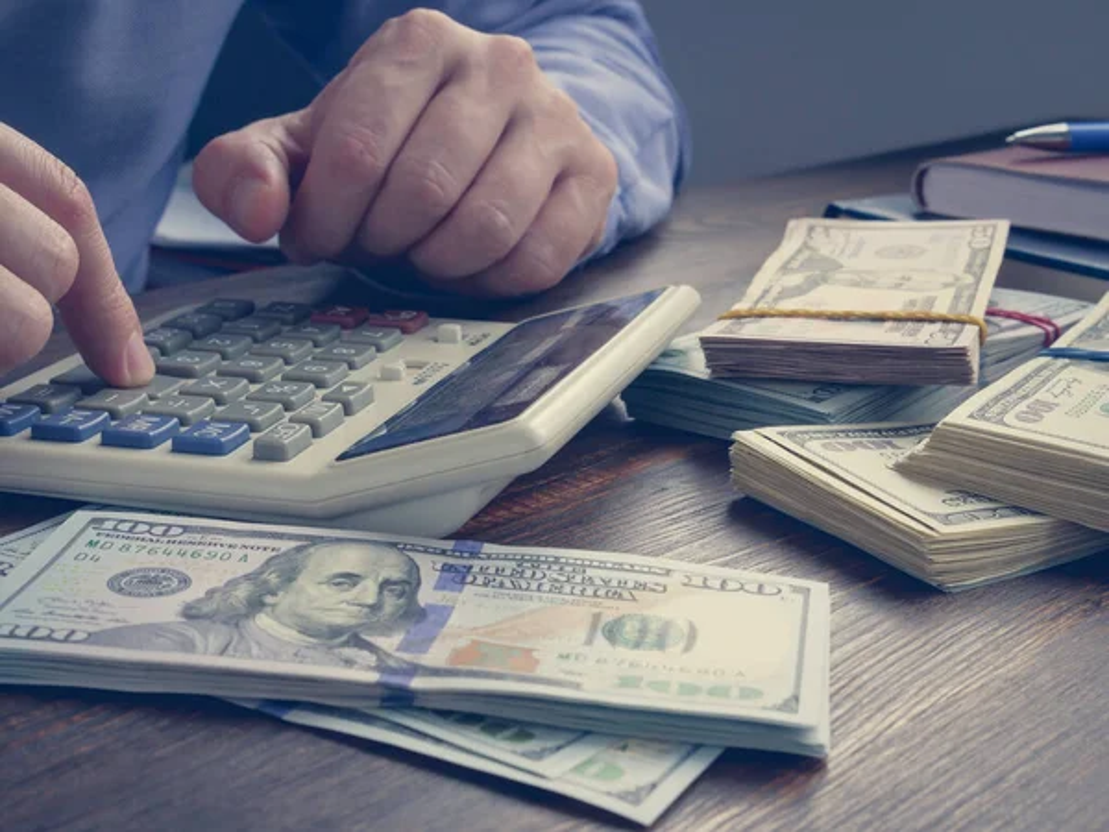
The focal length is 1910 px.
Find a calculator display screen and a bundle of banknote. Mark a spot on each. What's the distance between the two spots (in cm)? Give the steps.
Calculator display screen: at (505, 374), depth ≈ 47.6 cm
Bundle of banknote: at (838, 403), depth ≈ 49.6 cm
Gap across the image ≈ 8.6 cm
Depth gap = 49.6 − 47.6 = 2.0 cm
Total distance = √(gap across the image² + depth gap²) = √(8.6² + 2.0²) = 8.8 cm
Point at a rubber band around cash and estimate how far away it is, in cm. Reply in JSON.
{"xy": [862, 317], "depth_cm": 52.8}
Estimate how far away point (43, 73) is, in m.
0.72
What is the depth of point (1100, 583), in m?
0.43
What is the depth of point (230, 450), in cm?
45.6
